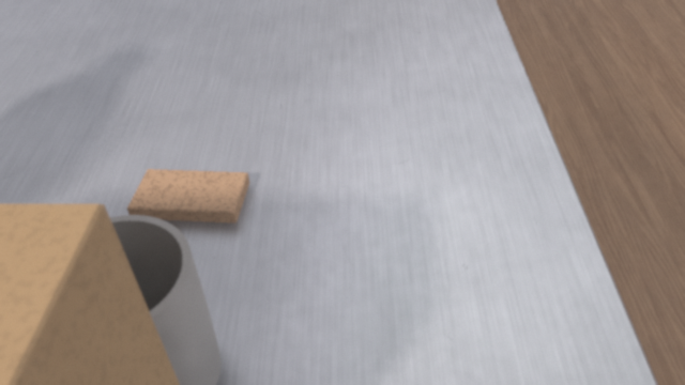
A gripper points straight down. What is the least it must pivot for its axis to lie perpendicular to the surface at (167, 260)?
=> Approximately 90 deg
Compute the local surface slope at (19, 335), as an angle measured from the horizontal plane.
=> Approximately 0 deg
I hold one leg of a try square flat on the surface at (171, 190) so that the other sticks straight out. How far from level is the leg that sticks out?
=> Approximately 90 deg
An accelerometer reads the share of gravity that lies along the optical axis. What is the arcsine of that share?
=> Approximately 42 deg
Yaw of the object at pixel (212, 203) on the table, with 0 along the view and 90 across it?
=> Approximately 81 deg
